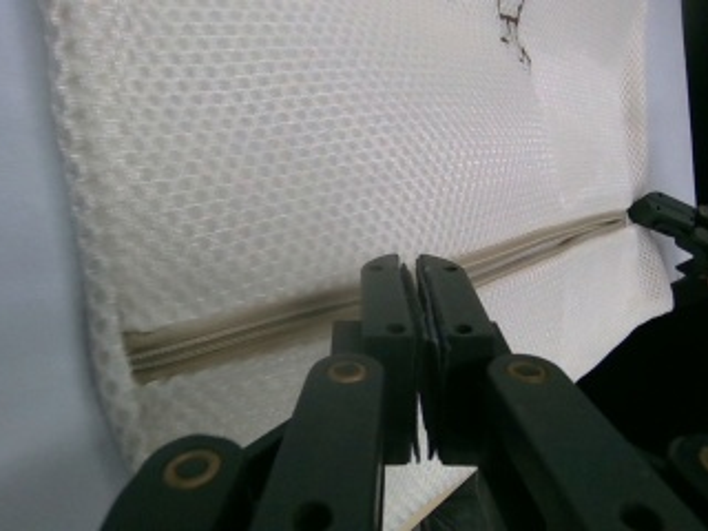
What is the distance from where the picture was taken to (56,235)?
10.2 centimetres

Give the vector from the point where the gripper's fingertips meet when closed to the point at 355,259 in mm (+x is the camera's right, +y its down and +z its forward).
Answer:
(-11, -9, 45)

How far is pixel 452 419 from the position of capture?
81 millimetres

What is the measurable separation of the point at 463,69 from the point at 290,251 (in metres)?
0.120

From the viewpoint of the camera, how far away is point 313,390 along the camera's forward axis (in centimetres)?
6.8

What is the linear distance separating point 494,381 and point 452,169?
0.459ft

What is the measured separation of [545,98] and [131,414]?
250 mm

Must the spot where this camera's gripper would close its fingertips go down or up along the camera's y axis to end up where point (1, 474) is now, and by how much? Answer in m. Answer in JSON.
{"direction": "down", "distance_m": 0.034}

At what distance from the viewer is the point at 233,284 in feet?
0.423

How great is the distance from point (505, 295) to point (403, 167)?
87mm

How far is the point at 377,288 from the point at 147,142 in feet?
0.221

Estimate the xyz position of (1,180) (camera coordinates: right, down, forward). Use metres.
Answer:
(-0.070, -0.017, 0.096)

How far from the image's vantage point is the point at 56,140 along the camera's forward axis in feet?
0.334

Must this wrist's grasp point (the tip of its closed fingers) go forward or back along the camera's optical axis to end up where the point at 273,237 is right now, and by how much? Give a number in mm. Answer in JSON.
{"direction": "forward", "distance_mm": 25}

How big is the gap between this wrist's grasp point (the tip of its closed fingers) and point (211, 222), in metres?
0.054

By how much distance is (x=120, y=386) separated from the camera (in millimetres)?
89

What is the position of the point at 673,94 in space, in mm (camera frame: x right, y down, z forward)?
(306, -164, 450)

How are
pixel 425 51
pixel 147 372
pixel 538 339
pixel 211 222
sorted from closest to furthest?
pixel 147 372
pixel 211 222
pixel 425 51
pixel 538 339

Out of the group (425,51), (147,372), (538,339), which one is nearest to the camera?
(147,372)

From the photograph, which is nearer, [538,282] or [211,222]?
[211,222]

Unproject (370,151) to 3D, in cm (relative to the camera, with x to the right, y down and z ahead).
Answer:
(0.6, -3.9, 16.5)

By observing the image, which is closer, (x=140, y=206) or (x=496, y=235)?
(x=140, y=206)

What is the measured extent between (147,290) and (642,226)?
0.360 metres

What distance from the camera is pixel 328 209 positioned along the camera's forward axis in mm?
153

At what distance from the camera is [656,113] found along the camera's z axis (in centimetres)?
40.9

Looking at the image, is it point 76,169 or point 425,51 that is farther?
point 425,51

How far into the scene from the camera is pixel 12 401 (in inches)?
3.82
